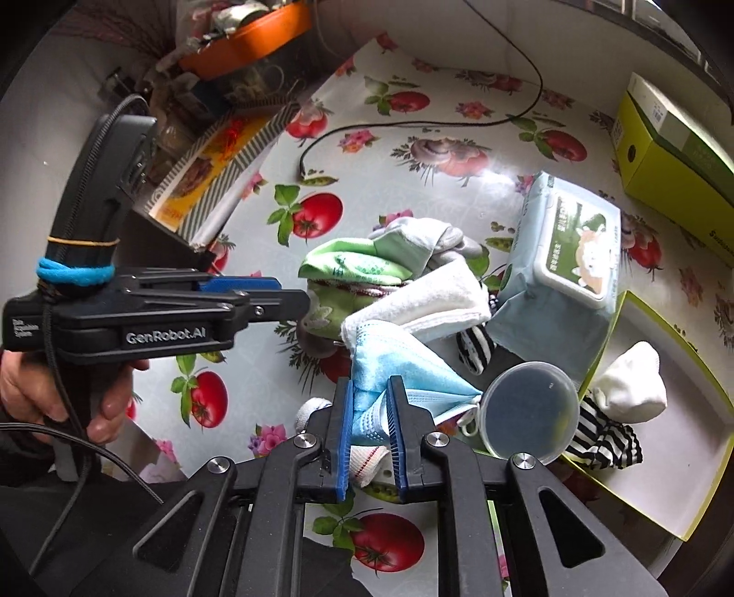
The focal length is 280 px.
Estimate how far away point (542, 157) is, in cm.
26.6
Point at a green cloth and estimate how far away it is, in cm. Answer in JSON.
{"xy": [347, 260], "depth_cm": 21.8}
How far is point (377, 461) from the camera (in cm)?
18.6
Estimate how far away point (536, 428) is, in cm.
14.6
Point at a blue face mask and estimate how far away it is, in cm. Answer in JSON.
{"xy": [386, 351], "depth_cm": 14.1}
